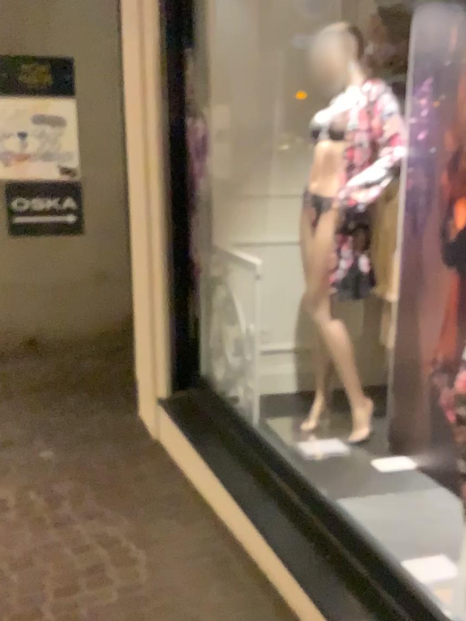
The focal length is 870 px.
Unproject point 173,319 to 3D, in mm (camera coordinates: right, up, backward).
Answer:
(-310, -46, -4536)

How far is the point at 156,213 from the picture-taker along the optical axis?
450cm

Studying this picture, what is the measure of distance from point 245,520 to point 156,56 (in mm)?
2331

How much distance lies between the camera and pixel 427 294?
342 cm

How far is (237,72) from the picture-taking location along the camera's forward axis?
4201 mm

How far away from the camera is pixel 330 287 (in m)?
3.80

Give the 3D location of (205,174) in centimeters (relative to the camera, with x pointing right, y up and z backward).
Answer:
(-13, 66, -426)

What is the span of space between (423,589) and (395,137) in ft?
6.26

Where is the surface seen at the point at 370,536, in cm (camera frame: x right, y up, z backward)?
(44, -73, -274)

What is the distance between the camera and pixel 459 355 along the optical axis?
7.77ft

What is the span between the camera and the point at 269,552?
9.67ft

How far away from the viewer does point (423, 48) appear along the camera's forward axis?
335 cm

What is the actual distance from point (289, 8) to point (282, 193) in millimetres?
863

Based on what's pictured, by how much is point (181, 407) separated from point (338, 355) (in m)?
0.95

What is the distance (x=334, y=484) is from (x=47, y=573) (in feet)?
3.67

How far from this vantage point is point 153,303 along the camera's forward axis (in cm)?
460

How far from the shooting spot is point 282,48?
167 inches
